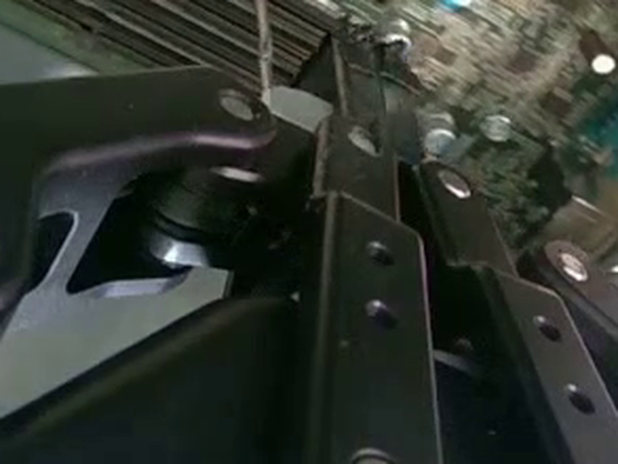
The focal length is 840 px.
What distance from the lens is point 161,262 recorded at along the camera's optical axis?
0.108 metres

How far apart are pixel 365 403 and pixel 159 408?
0.056 feet

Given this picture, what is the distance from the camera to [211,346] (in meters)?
0.080

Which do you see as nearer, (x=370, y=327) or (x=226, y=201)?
(x=370, y=327)

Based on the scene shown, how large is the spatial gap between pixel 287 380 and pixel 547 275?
5.2 cm

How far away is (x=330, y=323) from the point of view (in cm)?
7.9

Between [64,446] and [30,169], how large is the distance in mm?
29

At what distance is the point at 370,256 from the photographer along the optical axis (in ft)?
0.304

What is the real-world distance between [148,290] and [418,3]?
0.132 meters

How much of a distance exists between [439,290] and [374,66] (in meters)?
0.055

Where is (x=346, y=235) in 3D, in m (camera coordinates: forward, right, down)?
(0.093, 0.004, 0.000)

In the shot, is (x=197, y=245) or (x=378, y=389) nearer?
(x=378, y=389)

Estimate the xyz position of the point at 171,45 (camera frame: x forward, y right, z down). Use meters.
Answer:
(0.217, -0.036, -0.049)

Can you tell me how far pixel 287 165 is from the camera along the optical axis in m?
0.118

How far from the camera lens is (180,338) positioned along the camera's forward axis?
80 millimetres

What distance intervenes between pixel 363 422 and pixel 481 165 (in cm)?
18.3

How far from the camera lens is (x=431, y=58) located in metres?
0.220

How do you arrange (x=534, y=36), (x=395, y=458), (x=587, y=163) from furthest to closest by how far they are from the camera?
(x=587, y=163) > (x=534, y=36) > (x=395, y=458)

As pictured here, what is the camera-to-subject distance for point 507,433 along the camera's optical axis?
8.5 cm

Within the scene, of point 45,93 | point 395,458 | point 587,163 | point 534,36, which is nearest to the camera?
point 395,458

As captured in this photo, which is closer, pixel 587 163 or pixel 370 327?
pixel 370 327

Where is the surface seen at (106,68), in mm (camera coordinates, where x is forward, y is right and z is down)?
(221, -55, -44)

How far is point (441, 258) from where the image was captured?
108 millimetres
